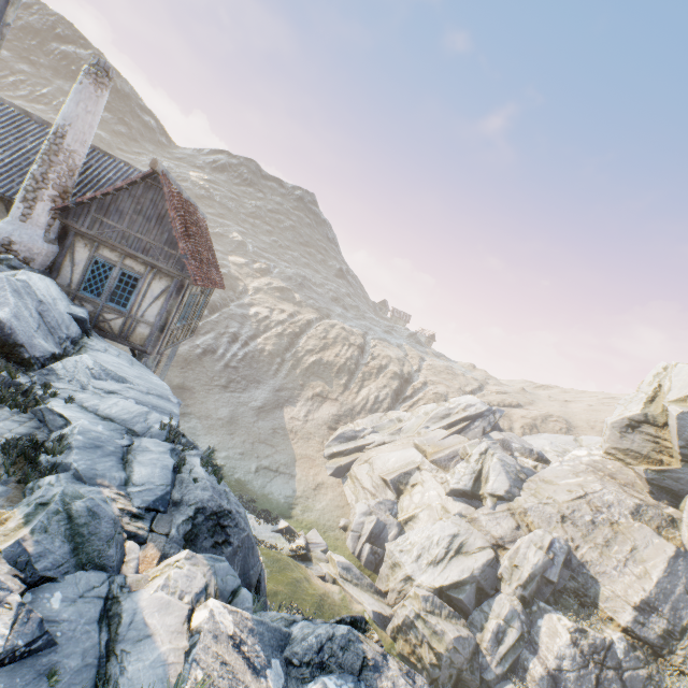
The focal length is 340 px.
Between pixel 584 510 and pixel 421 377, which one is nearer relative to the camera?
pixel 584 510

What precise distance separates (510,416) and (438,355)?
31.8 metres

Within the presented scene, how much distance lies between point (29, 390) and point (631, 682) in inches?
949

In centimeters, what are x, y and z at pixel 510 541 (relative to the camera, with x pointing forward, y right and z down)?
(2077, 1003, 1191)

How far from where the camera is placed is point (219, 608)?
12.6 feet

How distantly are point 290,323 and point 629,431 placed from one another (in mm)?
39887

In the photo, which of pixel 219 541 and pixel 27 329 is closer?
pixel 219 541

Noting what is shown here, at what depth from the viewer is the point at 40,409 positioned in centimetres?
625

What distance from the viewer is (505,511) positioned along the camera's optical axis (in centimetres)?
2250

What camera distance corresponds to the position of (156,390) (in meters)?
8.95

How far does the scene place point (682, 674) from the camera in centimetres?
1466

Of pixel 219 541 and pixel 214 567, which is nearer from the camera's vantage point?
pixel 214 567

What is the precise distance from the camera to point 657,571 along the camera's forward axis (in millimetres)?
16969

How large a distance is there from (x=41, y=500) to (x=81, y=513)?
0.44 m

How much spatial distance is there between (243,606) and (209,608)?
686 millimetres

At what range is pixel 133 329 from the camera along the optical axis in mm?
12078

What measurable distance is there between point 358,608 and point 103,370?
17.1 metres

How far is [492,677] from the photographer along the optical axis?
50.8 ft

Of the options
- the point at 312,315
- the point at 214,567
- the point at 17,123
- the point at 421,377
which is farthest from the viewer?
the point at 312,315

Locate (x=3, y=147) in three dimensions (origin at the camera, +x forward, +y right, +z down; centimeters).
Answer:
(1180, -1167, -673)

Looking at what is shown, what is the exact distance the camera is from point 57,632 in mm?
2996

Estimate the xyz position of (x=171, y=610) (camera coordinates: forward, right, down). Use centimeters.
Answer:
(370, -185, 286)

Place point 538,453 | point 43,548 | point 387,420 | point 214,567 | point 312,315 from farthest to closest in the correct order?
point 312,315
point 387,420
point 538,453
point 214,567
point 43,548
